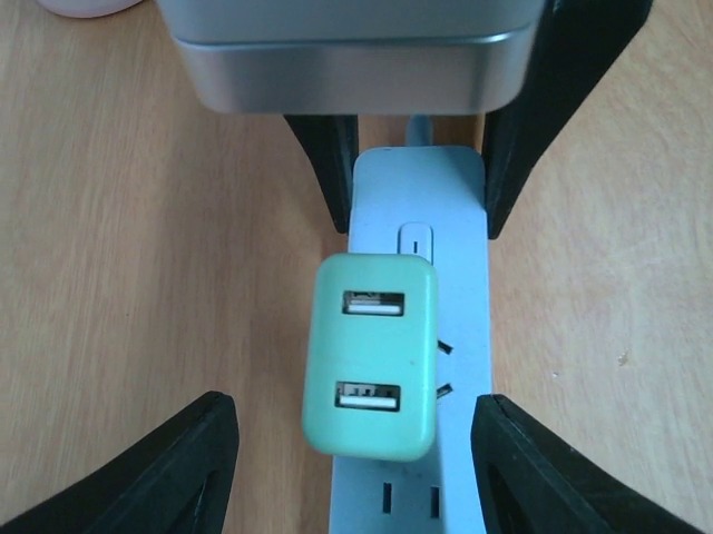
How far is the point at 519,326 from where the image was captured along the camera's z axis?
15.2 centimetres

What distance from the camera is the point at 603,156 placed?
0.166m

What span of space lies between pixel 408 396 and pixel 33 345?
16.9 centimetres

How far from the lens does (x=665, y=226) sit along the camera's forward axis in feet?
0.509

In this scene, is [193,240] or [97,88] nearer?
[193,240]

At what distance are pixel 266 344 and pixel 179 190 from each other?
80 millimetres

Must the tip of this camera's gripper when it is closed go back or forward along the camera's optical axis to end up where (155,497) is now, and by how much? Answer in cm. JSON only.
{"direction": "back", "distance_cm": 3.6}

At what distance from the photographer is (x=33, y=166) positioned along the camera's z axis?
0.204 meters

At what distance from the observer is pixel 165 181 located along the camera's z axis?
191mm

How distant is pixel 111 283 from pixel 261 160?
0.080 meters

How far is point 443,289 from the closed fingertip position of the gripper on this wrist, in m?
0.052

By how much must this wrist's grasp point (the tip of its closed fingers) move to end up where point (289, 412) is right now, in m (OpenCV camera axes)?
(-0.023, 0.019, 0.059)

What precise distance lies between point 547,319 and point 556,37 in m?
0.093

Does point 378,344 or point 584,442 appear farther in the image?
point 584,442

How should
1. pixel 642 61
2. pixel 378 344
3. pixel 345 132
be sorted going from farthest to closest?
1. pixel 642 61
2. pixel 345 132
3. pixel 378 344

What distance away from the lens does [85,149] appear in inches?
7.99

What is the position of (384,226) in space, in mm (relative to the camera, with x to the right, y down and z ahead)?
(10, -12, 141)

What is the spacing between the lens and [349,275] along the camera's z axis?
3.53 inches

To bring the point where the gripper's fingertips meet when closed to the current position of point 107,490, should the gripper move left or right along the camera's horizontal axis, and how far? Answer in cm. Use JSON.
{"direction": "left", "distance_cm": 3.3}

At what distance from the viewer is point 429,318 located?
8.5cm

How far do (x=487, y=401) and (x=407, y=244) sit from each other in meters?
0.061

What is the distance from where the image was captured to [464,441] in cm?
11.7

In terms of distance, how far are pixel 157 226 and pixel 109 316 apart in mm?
41

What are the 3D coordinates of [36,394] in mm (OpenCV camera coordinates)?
(-124, 51, 169)

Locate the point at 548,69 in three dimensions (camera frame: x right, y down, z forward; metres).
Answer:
(0.044, -0.044, 0.097)

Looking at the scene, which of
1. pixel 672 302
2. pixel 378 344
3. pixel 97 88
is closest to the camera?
pixel 378 344

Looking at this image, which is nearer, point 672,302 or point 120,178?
point 672,302
